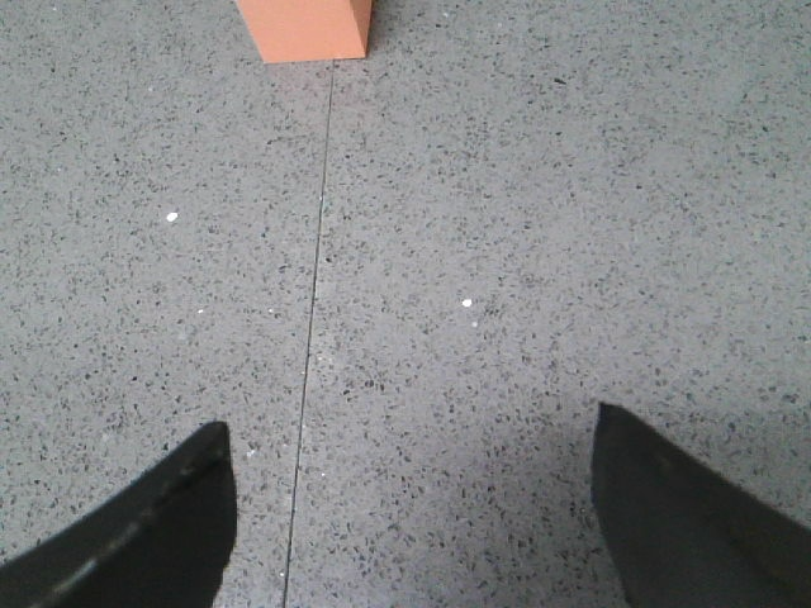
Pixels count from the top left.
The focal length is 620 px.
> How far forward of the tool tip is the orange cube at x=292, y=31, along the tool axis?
27 cm
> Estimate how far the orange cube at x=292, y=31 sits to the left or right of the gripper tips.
6 cm left
